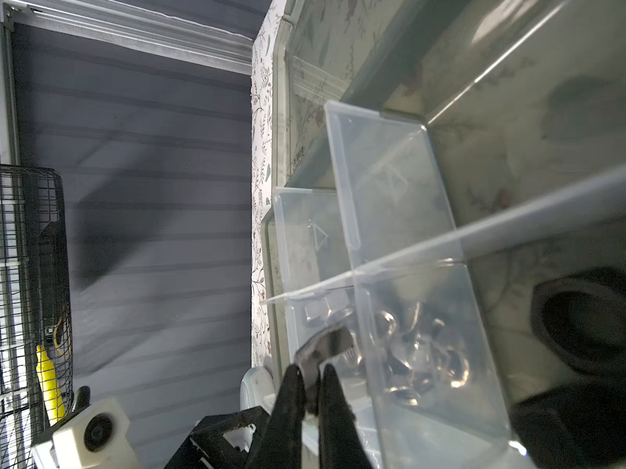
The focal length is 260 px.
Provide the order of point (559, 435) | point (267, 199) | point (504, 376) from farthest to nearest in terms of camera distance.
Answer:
point (267, 199) > point (504, 376) > point (559, 435)

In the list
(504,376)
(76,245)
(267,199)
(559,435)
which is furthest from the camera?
(76,245)

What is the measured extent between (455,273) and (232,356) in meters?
0.59

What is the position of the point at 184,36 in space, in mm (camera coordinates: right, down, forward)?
(-233, -334, 471)

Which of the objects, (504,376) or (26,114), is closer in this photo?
(504,376)

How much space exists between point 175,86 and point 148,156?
0.435 feet

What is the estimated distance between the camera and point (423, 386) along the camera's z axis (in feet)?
0.28

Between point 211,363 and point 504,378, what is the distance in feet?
1.97

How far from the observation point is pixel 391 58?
9.4 centimetres

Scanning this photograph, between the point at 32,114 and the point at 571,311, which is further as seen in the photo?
the point at 32,114

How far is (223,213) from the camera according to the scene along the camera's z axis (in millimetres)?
552

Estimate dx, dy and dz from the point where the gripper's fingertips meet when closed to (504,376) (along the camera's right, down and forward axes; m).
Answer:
(0.070, 0.000, 0.002)

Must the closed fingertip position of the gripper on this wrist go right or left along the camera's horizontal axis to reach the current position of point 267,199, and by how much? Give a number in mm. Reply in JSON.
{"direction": "left", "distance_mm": 70}

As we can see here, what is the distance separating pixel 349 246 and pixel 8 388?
631mm

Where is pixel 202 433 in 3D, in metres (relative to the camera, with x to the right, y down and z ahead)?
(-0.095, 0.160, 0.229)

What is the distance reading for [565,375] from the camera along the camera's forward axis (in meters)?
0.08

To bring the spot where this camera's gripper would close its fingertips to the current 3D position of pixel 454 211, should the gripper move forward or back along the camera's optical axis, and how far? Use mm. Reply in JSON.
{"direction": "forward", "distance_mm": 19}

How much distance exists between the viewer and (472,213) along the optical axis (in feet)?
0.36

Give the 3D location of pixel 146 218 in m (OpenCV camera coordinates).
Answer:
(-0.314, -0.029, 0.498)

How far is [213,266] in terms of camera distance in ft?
1.82

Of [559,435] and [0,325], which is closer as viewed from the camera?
[559,435]

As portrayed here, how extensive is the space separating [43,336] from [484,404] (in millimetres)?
471

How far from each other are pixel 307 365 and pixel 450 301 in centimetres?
5.8

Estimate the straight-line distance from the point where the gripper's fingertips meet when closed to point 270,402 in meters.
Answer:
0.31

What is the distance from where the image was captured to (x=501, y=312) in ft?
0.32

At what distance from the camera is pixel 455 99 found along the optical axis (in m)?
0.11

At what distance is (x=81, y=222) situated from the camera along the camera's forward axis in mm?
459
